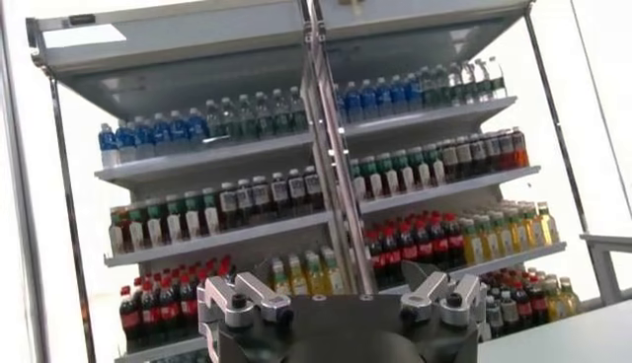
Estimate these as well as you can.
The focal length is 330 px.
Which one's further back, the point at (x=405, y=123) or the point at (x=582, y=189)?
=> the point at (x=582, y=189)
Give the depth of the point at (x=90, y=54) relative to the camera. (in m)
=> around 1.2 m
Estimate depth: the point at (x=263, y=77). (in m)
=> around 1.5 m
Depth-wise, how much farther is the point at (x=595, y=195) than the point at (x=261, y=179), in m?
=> around 0.8 m
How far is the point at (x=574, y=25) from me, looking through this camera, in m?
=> around 2.2 m
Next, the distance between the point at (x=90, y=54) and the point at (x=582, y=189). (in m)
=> around 2.8 m
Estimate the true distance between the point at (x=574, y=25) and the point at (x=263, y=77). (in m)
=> around 2.2 m
